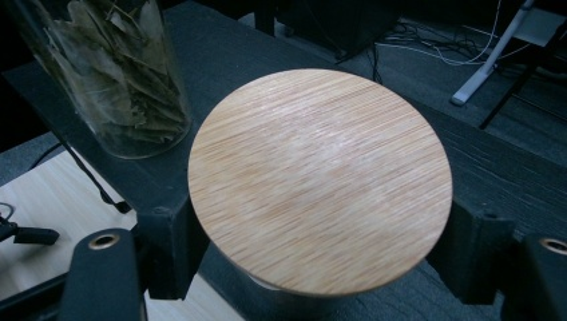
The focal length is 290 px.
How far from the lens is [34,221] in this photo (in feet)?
1.285

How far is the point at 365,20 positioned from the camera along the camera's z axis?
5.312 feet

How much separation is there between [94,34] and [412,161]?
0.148 m

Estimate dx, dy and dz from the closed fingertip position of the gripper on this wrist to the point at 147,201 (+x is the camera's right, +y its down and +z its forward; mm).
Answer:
(-88, 17, 57)

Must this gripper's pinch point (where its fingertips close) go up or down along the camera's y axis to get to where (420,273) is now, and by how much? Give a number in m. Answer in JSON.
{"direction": "down", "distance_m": 0.050}

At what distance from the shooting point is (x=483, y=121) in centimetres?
145.8

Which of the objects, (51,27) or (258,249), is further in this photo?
(51,27)

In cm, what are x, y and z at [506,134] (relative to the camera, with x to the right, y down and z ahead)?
(108.8, -12.6, 140.5)

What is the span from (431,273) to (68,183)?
0.487 m

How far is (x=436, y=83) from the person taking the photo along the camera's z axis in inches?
64.92

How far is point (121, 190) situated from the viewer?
6.84 inches

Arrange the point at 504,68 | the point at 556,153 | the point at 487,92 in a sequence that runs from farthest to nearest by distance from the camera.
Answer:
the point at 504,68 > the point at 487,92 > the point at 556,153

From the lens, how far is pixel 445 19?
1918 mm

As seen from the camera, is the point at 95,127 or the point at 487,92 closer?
the point at 95,127

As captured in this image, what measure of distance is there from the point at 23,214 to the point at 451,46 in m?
2.240

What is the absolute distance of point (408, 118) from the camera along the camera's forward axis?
0.227 ft

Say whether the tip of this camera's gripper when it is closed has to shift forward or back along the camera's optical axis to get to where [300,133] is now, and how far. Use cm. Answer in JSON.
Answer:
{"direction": "back", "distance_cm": 4.6}

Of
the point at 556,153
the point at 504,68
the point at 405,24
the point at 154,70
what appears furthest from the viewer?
the point at 405,24

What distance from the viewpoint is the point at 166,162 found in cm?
18.7

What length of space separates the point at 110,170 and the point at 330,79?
6.47 inches

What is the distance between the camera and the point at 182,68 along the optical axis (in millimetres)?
252

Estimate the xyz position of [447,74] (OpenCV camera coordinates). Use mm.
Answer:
(973, -509, 1710)

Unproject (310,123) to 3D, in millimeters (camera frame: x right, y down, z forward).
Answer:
(6, -8, 67)

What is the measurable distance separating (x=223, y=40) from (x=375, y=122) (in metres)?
0.251

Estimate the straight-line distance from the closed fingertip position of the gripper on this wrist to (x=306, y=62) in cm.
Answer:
18.0

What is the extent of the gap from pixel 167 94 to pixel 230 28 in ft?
0.509

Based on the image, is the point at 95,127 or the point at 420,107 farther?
the point at 420,107
